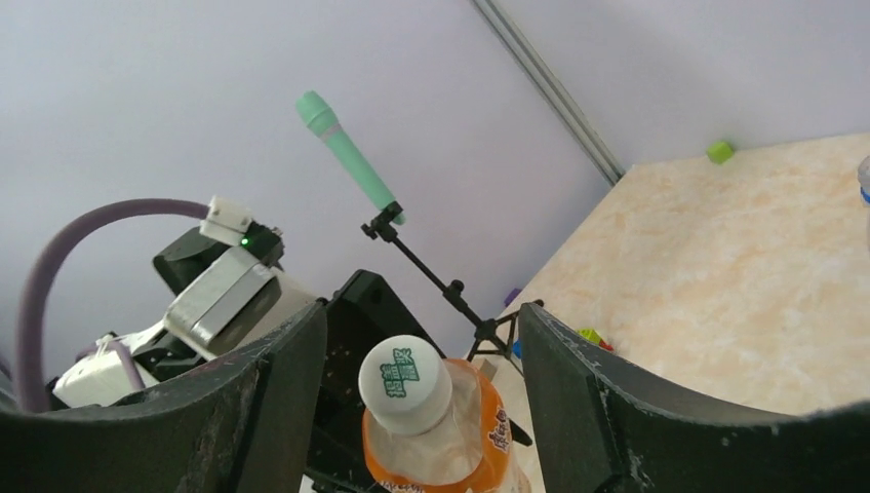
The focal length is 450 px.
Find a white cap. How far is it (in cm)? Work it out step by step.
Pixel: (406, 385)
Opposite edges: (378, 344), (433, 426)
Apparent span = sqrt((433 - 378)**2 + (426 - 344)**2) = 99 px
Actual span ~ 3.3 cm
Distance = focal length * actual span / apparent span = 450 * 3.3 / 99 = 15.0 cm
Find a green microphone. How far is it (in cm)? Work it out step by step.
Pixel: (315, 112)
Opposite edges: (302, 96), (388, 203)
Apparent span = sqrt((388 - 302)**2 + (203 - 96)**2) = 137 px
Actual span ~ 19.4 cm
Distance = focal length * actual span / apparent span = 450 * 19.4 / 137 = 63.7 cm
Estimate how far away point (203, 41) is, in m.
0.710
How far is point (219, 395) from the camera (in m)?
0.074
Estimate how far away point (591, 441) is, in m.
0.083
